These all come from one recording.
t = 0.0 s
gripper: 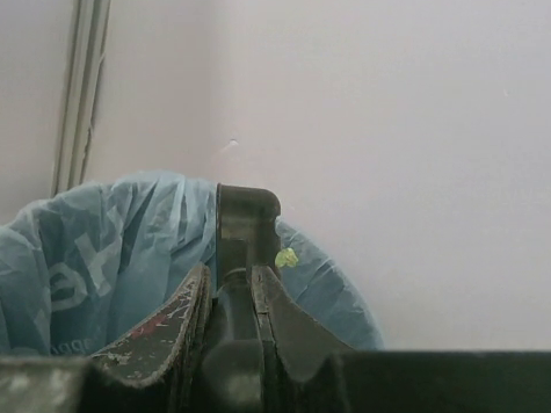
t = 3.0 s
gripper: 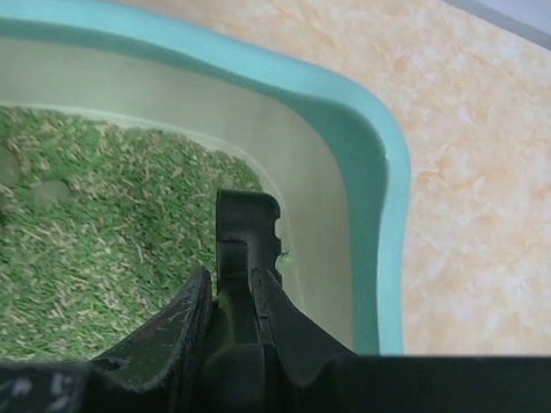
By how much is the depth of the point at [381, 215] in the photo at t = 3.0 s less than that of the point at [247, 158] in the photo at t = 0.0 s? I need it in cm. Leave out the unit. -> 27.0
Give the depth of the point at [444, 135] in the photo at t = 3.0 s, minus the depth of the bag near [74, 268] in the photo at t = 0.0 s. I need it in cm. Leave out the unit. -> 13.2
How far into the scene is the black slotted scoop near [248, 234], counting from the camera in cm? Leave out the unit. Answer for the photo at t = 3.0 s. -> 18.1
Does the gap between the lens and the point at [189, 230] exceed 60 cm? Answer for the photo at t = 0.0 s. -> no
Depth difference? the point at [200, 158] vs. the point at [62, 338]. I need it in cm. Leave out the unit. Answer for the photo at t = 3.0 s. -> 5.7
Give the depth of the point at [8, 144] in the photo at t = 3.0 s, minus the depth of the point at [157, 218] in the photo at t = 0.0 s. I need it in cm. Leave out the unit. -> -5.5
